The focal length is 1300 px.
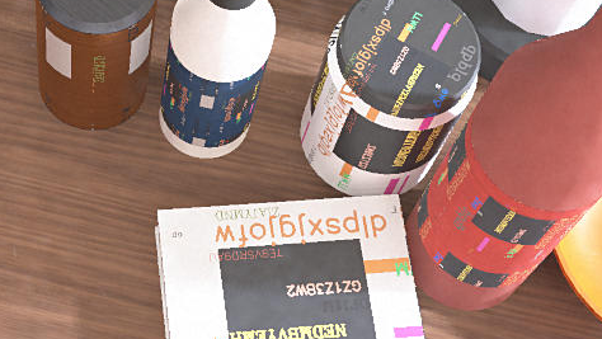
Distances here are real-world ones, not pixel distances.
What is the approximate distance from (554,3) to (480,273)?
17.9 cm

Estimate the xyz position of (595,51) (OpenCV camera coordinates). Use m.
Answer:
(0.124, -0.050, 0.558)

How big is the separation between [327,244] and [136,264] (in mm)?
110

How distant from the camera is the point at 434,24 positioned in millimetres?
709

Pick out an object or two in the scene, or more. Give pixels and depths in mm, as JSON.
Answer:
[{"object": "can", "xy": [94, 27], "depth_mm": 673}, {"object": "bottle", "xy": [549, 137], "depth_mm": 594}, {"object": "jar", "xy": [390, 90], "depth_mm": 687}]

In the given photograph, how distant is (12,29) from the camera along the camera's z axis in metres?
0.801

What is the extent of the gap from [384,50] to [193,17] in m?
0.104

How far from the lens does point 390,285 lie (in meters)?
0.742

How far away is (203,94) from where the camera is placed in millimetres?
713

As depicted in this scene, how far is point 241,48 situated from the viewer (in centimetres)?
67.9

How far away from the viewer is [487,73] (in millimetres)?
830

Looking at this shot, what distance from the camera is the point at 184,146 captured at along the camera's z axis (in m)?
0.777

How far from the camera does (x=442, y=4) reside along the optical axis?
28.16 inches

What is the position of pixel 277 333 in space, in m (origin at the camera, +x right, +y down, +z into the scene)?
(-0.013, 0.090, 0.719)
